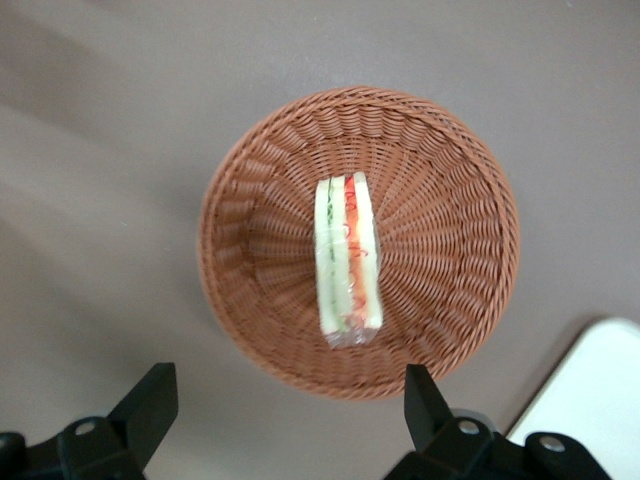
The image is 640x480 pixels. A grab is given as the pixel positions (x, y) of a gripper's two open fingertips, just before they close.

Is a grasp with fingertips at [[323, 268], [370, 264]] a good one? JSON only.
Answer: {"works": false, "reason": "too_narrow"}

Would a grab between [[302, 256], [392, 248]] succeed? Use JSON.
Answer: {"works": true}

